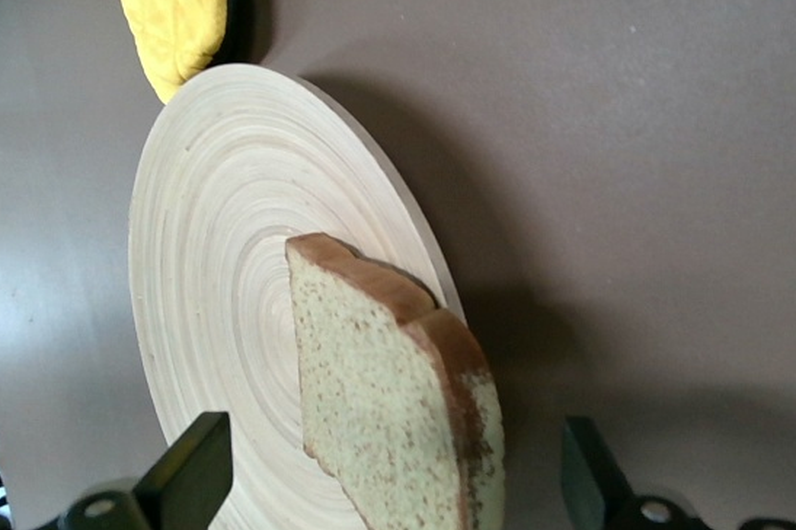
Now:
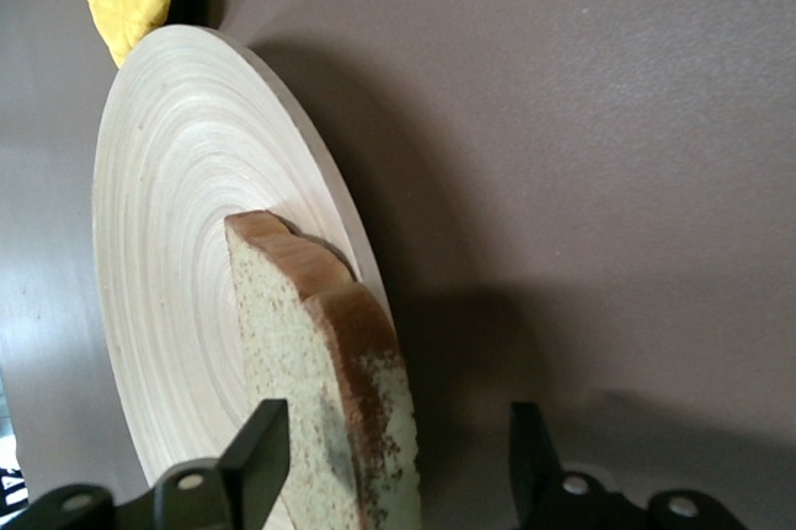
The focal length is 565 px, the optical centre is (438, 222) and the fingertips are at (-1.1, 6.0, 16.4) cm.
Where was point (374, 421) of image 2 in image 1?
[474, 428]
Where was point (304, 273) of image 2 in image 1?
[397, 300]
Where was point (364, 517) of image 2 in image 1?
[465, 508]
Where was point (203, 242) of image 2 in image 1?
[246, 257]
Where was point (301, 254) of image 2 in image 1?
[384, 280]
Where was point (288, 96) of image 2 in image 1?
[366, 136]
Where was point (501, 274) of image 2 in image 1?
[551, 280]
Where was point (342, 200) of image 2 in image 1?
[425, 233]
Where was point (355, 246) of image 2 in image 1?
[440, 275]
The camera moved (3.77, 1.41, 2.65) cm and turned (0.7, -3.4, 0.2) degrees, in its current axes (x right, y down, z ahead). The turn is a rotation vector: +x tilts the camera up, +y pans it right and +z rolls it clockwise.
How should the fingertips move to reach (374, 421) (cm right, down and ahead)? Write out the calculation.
In image 1: (474, 428)
Lens distortion: small
With the camera's turn undone = (474, 428) rotated by (-0.7, 3.4, -0.2) degrees = (509, 437)
Shift in x = 509 - 374 = 135 px
Pixels from centre = 509 - 438 = 71 px
Depth = (focal length * move right - pixels from centre * move ahead) / shift = (565 * 3.77 - 71 * 2.65) / 135 = (2130.05 - 188.15) / 135 = 1941.9 / 135 = 14.4 cm
Right of the camera = (x - centre x) * depth / focal length = (374 - 438) * 14.4 / 565 = -1.6 cm
Down from the camera = (y - centre y) * depth / focal length = (421 - 222) * 14.4 / 565 = 5.1 cm
From the fingertips = (right, down, depth) - fingertips = (-1.6, 5.1, 14.4) - (-1.1, 6.0, 16.4) = (-0.5, -0.9, -2.0) cm
If I closed now, would that point be between the fingertips? maybe
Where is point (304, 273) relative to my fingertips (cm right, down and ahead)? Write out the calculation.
In image 1: (397, 300)
Lens distortion: small
With the camera's turn undone = (397, 300) rotated by (-0.7, 3.4, -0.2) degrees = (431, 307)
Shift in x = 431 - 304 = 127 px
Pixels from centre = 431 - 438 = -7 px
Depth = (focal length * move right - pixels from centre * move ahead) / shift = (565 * 3.77 - (-7) * 2.65) / 127 = (2130.05 - (-18.55)) / 127 = 2148.6 / 127 = 16.9 cm
Right of the camera = (x - centre x) * depth / focal length = (304 - 438) * 16.9 / 565 = -4.0 cm
Down from the camera = (y - centre y) * depth / focal length = (273 - 222) * 16.9 / 565 = 1.5 cm
From the fingertips = (right, down, depth) - fingertips = (-4.0, 1.5, 16.9) - (-1.1, 6.0, 16.4) = (-2.9, -4.5, 0.5) cm
If I closed now, would that point be between the fingertips? no
